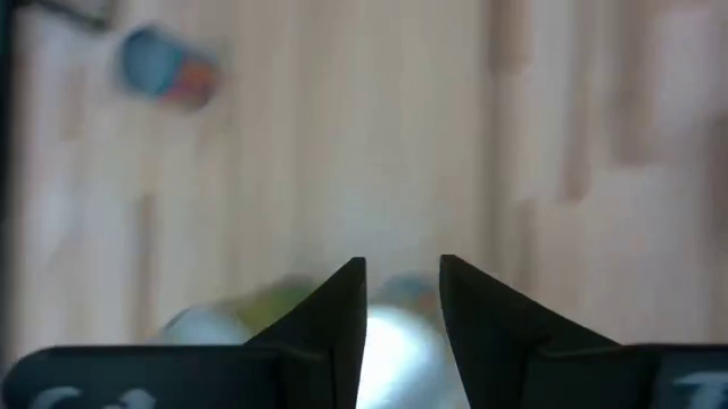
Roughly how far is the surface at (99, 299) from the surface at (681, 48) in the actual scene? Report lengths in mm. No need to be exact.
574 millimeters
does the surface at (507, 115) sit further than 390 millimeters away from the lens
Write 1 for yes and 0 for no.
0
Estimate, in the real 3D scene, the distance from the surface at (507, 115) to the surface at (489, 235). Report lengths in mm. No need to be exact.
95 millimeters
Which is the more distant of the surface at (99, 299) and the surface at (489, 235)?
the surface at (99, 299)
Find the depth of the surface at (534, 164). Report lengths in mm. No need to be exact.
279 millimeters
